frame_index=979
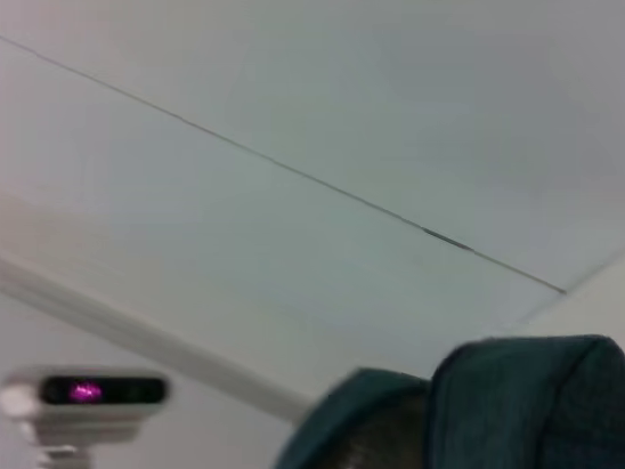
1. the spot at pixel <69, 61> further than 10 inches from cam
yes
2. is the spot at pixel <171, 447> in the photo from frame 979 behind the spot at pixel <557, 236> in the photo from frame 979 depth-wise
yes
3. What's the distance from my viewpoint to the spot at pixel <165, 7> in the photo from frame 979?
19.2 inches
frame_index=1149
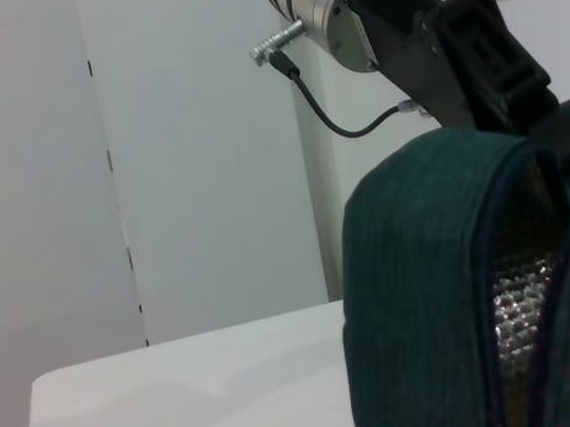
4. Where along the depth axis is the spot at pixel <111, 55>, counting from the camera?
51.2 inches
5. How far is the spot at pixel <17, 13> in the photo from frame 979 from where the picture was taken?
21.8 inches
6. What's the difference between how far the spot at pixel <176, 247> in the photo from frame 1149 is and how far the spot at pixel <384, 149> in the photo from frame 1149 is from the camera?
11.1 inches
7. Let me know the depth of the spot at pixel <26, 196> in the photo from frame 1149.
51.6 inches
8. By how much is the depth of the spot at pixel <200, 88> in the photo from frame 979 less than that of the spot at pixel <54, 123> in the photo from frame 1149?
29.5 inches
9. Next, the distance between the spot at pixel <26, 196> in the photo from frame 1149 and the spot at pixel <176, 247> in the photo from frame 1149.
11.0 inches
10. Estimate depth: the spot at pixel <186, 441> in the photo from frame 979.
49.2 inches
